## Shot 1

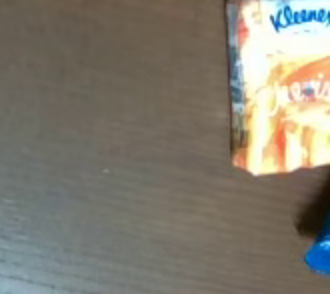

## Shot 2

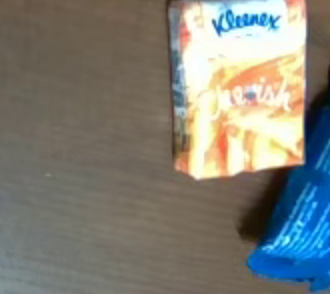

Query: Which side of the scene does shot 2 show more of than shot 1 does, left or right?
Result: right
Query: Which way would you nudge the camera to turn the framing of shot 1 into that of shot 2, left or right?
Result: right
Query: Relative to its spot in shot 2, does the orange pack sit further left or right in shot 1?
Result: right
